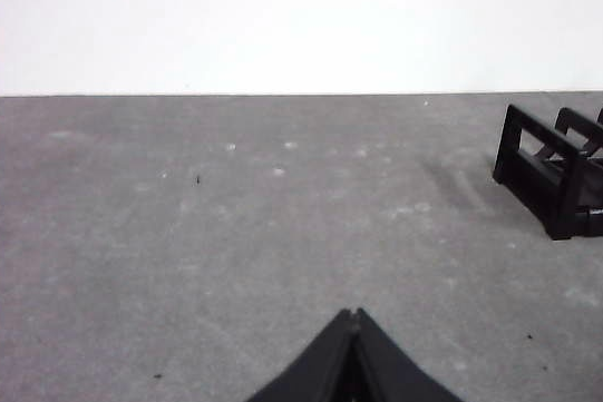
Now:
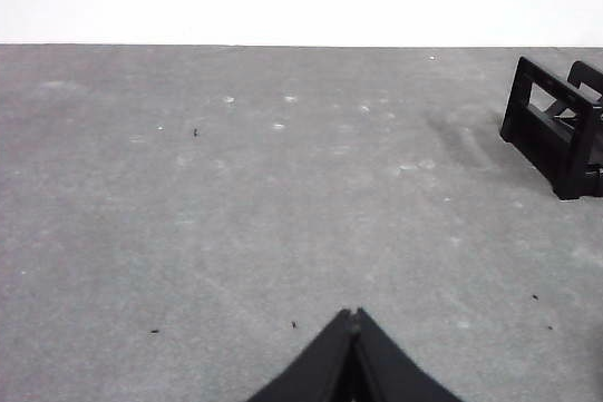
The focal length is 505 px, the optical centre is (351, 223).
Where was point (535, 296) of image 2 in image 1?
[530, 336]
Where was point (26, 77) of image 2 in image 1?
[35, 127]
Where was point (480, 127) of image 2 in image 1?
[474, 170]
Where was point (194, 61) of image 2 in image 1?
[197, 110]
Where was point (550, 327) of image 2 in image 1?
[545, 368]
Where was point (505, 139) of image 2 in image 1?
[498, 182]
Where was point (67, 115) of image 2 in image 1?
[74, 164]
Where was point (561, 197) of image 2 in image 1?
[553, 238]
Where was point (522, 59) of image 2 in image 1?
[510, 107]
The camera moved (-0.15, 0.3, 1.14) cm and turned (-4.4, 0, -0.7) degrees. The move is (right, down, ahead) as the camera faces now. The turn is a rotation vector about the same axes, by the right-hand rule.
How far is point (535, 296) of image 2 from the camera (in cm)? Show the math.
In image 1: (530, 336)
Lens distortion: small
With the camera's turn undone = (530, 336) rotated by (4.4, 0, 0.7) degrees = (526, 298)
Disparity in x = 526 - 535 = -9 px, too small to triangulate
Estimated depth ≈ 30.6 cm
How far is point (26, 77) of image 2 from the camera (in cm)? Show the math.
In image 1: (35, 127)
Lens distortion: small
With the camera's turn undone = (35, 127) rotated by (4.4, 0, 0.7) degrees = (31, 82)
Disparity in x = 31 - 26 = 5 px, too small to triangulate
Estimated depth ≈ 55.6 cm
